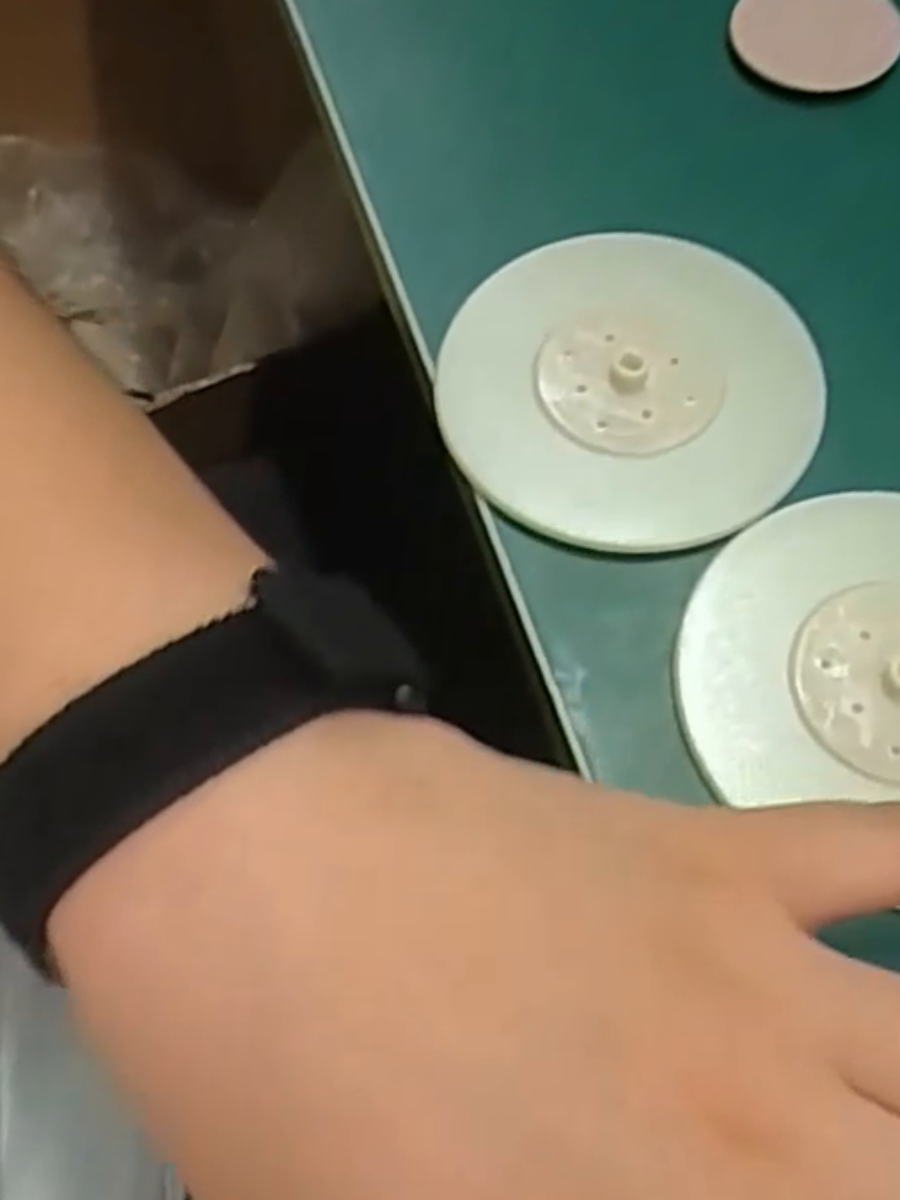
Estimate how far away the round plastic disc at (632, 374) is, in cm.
25.3
